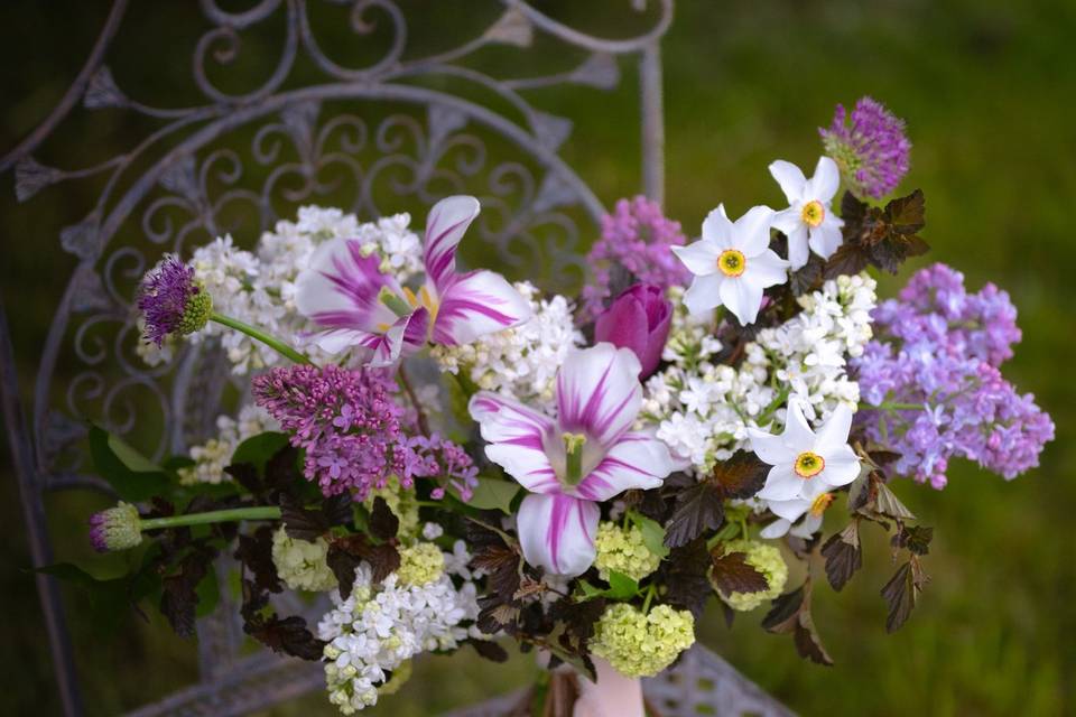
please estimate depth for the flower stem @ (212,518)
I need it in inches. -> Roughly 37.0 inches from the viewpoint.
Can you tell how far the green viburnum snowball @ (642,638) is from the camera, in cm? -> 90.2 centimeters or so.
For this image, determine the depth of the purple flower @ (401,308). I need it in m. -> The depth is 0.931 meters.
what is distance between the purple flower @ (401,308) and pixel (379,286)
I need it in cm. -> About 3.6 centimeters apart.
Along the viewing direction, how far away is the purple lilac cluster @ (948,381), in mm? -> Close to 948 millimeters.
